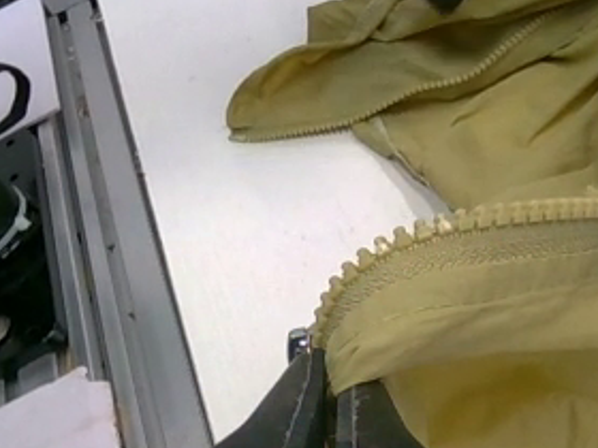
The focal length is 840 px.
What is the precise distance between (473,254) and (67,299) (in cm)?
35.8

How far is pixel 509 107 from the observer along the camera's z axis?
0.43 m

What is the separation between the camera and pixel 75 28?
27.12 inches

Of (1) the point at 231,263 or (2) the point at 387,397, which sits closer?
(2) the point at 387,397

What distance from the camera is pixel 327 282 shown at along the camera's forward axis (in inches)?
15.69

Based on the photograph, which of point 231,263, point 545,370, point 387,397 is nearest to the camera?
point 387,397

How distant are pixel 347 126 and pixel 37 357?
20.6cm

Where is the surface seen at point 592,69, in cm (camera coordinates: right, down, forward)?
(14.6, -7.7, 41.0)

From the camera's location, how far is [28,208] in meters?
0.51

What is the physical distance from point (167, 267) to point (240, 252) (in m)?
0.05

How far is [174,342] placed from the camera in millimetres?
419

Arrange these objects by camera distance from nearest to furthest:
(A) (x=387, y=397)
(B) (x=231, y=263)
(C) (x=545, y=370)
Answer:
(A) (x=387, y=397) < (C) (x=545, y=370) < (B) (x=231, y=263)

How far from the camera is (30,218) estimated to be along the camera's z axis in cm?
50.4

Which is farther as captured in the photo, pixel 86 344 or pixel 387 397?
pixel 86 344

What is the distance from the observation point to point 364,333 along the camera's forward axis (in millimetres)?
136

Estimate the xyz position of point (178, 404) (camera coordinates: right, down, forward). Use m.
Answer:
(-0.055, 0.084, 0.390)

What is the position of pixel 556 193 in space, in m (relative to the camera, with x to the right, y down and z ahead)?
(0.118, -0.014, 0.376)

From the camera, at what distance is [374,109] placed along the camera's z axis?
0.46 m

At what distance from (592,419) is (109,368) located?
239 mm

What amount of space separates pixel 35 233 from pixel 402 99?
0.23 meters

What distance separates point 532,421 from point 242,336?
14.7 centimetres

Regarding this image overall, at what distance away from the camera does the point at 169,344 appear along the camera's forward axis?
419 mm

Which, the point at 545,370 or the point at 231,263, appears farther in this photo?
the point at 231,263
